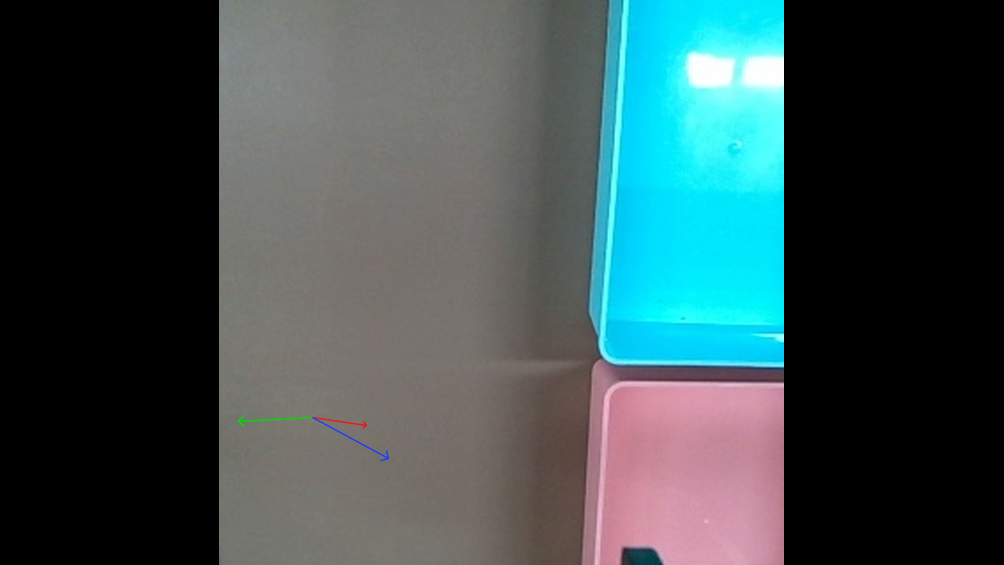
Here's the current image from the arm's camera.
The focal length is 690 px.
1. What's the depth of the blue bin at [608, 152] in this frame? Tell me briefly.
Its depth is about 19.7 inches.
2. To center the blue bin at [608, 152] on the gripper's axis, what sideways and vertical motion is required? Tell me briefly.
Shift it 4.5 inches right and 5.4 inches up.
